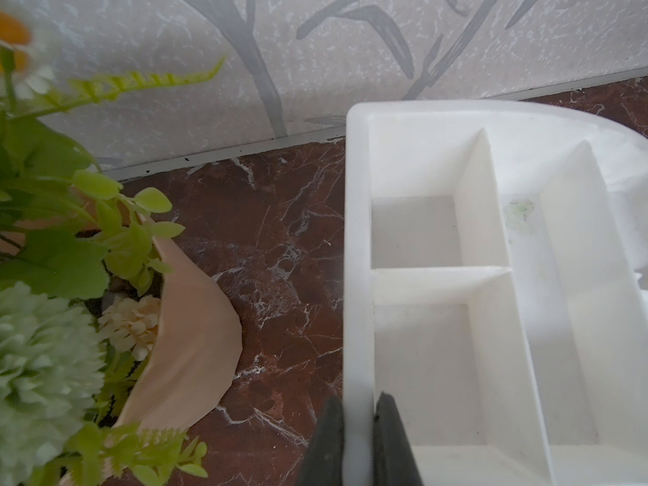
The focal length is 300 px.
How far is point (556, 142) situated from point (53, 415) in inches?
9.09

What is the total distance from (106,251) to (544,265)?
226 millimetres

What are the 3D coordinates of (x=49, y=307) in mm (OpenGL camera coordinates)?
(-95, -21, -119)

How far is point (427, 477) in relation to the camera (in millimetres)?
103

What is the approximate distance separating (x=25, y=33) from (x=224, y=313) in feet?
0.81

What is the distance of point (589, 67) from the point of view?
444mm

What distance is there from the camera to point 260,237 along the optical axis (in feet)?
1.36

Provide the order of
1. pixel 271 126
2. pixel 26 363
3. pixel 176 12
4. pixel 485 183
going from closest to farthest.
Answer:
pixel 26 363
pixel 485 183
pixel 176 12
pixel 271 126

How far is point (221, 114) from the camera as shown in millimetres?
452

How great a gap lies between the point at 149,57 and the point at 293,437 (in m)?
0.43

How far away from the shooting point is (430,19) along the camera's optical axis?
361 millimetres

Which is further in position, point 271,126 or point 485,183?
point 271,126

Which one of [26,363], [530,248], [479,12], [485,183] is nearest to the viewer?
[26,363]

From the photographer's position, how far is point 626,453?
112mm

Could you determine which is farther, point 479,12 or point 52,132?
point 479,12

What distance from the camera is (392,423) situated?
0.08 meters

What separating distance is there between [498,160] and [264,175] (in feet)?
1.15

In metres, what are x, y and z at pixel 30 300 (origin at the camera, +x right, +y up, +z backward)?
(-0.097, -0.018, -0.114)

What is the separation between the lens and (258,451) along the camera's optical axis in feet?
1.07

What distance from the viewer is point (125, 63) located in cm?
37.5

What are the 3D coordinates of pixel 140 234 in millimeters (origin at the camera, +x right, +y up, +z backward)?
(-97, 4, -176)

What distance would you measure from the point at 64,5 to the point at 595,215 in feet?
1.53

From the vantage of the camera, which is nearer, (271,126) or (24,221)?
(24,221)
